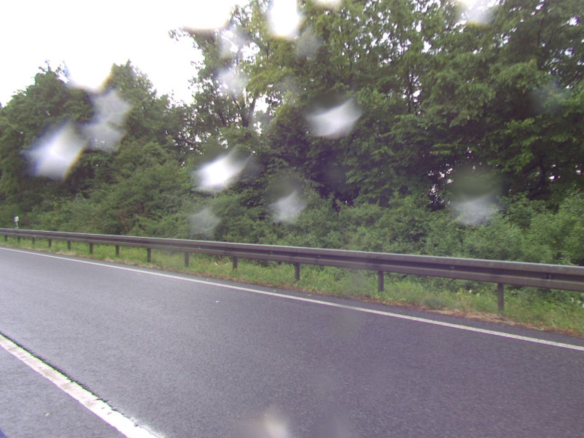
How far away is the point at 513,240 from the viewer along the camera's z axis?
24.2ft

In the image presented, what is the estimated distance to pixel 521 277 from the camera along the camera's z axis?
18.4 feet

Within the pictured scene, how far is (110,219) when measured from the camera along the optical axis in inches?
741

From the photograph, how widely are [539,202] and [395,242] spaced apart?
14.0ft

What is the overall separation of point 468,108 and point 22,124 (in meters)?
27.0

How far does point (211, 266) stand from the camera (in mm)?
12013

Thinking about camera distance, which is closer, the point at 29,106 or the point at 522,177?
the point at 522,177

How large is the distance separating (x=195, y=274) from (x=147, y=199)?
8.68 meters

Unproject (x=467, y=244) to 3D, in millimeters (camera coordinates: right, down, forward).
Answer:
(3509, 498, 8451)

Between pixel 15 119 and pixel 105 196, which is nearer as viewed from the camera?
pixel 105 196

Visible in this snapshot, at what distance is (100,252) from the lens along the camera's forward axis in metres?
16.6

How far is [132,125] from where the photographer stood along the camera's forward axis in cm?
2519

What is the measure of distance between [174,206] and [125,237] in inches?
83.8

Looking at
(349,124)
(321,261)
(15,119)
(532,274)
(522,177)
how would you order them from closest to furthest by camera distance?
(532,274) < (321,261) < (522,177) < (349,124) < (15,119)

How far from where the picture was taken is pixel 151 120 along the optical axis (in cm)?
2773

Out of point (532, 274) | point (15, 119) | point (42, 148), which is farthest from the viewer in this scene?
point (15, 119)

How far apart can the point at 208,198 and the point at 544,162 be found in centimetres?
1046

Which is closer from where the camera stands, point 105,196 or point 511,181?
point 511,181

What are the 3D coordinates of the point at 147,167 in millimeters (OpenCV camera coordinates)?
(-6889, -2389, 20854)

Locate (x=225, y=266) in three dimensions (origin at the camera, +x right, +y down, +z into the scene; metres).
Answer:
(-1.76, 1.23, 11.64)

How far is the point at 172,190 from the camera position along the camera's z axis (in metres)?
17.8

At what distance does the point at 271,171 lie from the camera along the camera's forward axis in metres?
16.1

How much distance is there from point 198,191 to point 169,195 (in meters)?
2.66
